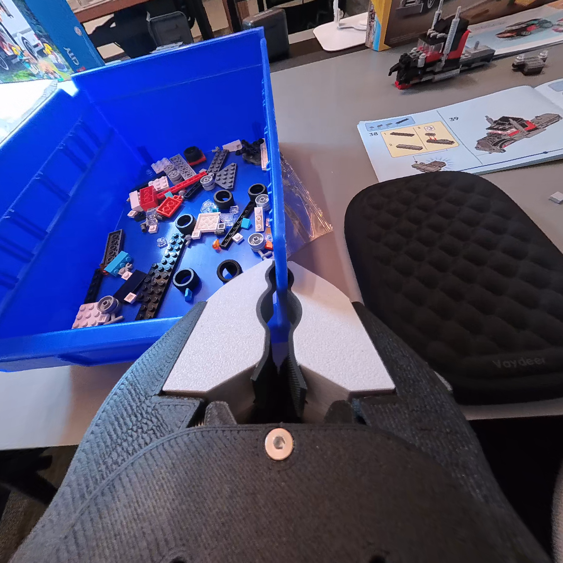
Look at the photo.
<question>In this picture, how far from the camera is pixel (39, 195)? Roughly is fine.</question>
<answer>Roughly 20 centimeters</answer>
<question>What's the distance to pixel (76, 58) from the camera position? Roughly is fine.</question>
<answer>Roughly 44 centimeters</answer>
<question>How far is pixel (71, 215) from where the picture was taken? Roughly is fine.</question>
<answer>Roughly 22 centimeters</answer>
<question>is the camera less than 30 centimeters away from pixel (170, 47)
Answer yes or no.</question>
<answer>No</answer>
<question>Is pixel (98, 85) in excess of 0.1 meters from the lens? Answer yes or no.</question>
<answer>Yes</answer>
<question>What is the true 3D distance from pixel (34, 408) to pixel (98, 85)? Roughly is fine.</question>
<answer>Roughly 32 centimeters</answer>
